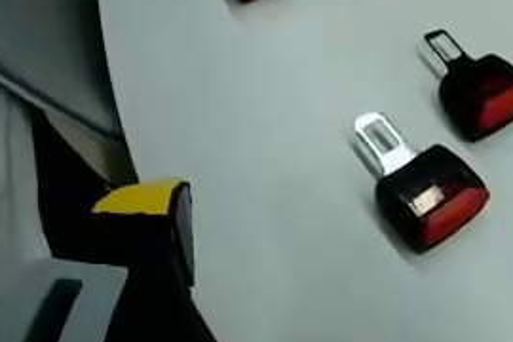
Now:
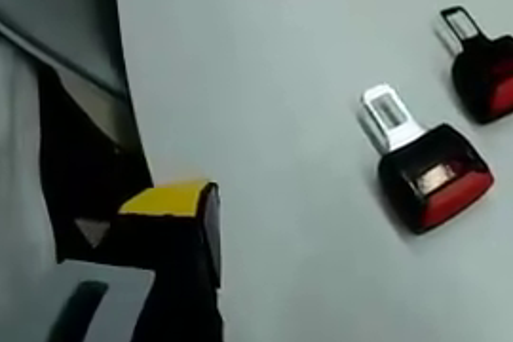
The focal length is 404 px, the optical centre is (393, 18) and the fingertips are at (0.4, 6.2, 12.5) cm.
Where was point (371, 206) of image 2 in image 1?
[371, 229]
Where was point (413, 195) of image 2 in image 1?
[412, 215]
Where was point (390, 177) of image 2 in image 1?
[388, 200]
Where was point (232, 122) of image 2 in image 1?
[226, 155]
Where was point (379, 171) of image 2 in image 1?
[376, 196]
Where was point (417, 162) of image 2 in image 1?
[412, 183]
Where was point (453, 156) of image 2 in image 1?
[448, 175]
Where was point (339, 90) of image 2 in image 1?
[329, 120]
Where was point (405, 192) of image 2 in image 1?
[404, 214]
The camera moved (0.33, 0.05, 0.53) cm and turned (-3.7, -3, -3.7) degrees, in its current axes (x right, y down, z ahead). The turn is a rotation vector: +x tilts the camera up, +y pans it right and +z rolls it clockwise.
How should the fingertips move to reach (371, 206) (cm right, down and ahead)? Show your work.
In image 1: (371, 229)
Lens distortion: too large to triangulate
Depth ≈ 21.1 cm
Right of the camera ≈ -1.3 cm
Down from the camera ≈ 10.7 cm
From the fingertips = (right, down, depth) − fingertips = (-1.3, 10.7, 21.1) − (0.4, 6.2, 12.5) = (-1.7, 4.5, 8.6) cm
Would closing now pinch that exact spot? no
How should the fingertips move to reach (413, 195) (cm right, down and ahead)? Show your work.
In image 1: (412, 215)
Lens distortion: too large to triangulate
Depth ≈ 18.9 cm
Right of the camera ≈ 1.0 cm
Down from the camera ≈ 8.9 cm
From the fingertips = (right, down, depth) − fingertips = (1.0, 8.9, 18.9) − (0.4, 6.2, 12.5) = (0.6, 2.7, 6.4) cm
Would closing now pinch that exact spot? no
